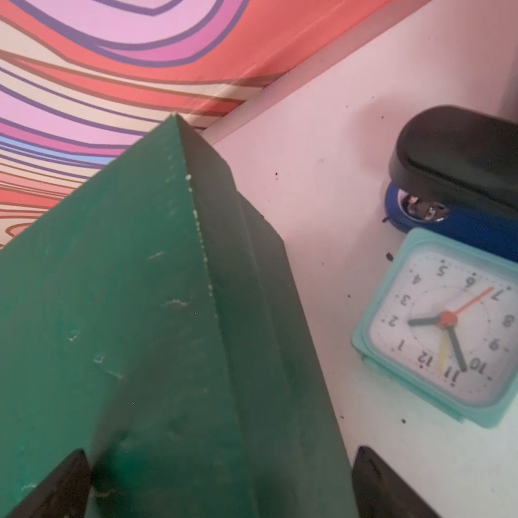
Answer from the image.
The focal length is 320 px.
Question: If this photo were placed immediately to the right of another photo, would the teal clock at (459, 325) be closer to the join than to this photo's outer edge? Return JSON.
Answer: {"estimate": "no"}

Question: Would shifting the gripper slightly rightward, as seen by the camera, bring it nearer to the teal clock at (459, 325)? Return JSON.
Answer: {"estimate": "yes"}

